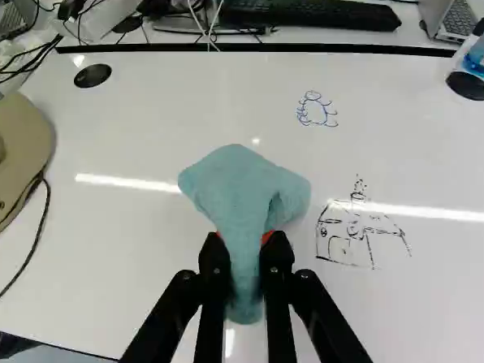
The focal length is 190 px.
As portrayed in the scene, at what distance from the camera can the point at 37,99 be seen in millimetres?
446

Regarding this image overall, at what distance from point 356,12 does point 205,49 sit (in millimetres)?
379

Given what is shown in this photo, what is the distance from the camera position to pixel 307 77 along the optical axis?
1.399 feet

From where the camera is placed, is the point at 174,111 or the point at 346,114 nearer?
the point at 346,114

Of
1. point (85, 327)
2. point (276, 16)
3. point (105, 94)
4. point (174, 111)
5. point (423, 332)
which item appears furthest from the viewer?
point (276, 16)

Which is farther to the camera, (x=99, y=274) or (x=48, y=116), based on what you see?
(x=48, y=116)

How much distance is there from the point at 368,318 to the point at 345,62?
0.494 metres

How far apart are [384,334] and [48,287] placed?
42.7 cm

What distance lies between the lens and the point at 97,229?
0.286 meters

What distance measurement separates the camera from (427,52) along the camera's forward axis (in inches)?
17.86

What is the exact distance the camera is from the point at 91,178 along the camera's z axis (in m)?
0.332

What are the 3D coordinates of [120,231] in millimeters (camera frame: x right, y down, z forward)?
(-179, 74, 283)

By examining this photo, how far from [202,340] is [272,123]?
347 millimetres

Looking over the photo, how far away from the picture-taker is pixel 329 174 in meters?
0.309

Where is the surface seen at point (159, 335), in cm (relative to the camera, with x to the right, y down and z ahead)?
(-3.9, 7.3, 8.7)

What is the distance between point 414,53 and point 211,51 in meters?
0.482

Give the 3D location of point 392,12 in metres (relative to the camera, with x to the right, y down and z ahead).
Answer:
(0.372, -0.417, 0.483)

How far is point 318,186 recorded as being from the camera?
11.83 inches

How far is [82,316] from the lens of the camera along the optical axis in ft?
0.756

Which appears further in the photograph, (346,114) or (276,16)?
(276,16)

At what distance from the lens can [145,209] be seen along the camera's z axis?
29.7 centimetres

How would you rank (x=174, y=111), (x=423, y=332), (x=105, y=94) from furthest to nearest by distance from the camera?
(x=105, y=94) → (x=174, y=111) → (x=423, y=332)

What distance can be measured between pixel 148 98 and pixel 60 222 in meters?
0.285
